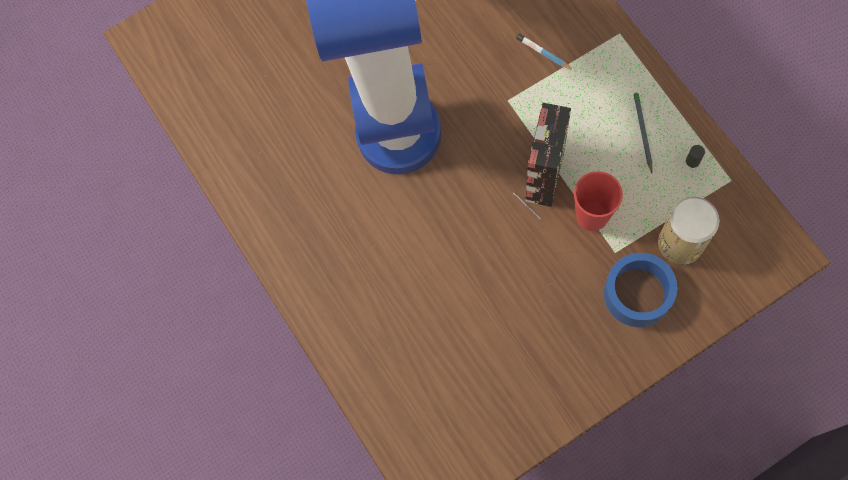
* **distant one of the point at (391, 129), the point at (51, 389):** The point at (51, 389).
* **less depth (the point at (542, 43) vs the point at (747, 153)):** The point at (542, 43).
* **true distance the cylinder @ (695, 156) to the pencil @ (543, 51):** 29 centimeters.
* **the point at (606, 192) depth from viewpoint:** 152 centimeters.
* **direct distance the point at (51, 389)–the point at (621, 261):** 132 centimeters.
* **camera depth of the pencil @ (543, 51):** 164 centimeters.
